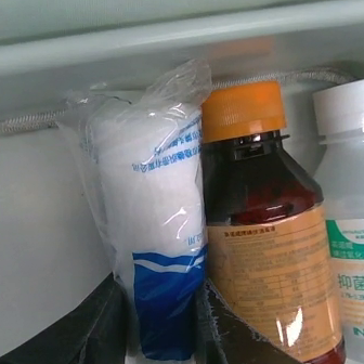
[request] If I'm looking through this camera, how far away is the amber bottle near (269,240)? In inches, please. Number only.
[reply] 4.9
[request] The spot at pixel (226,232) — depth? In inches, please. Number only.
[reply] 5.0
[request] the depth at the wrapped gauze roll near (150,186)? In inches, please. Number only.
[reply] 4.5
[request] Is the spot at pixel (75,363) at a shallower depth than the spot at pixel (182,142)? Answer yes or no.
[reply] Yes.
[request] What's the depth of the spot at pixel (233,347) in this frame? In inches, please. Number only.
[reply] 3.2
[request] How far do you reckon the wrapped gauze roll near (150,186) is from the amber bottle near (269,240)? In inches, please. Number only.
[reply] 1.6
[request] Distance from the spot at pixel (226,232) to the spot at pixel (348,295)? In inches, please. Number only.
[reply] 2.1
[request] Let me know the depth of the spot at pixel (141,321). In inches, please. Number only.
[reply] 4.8
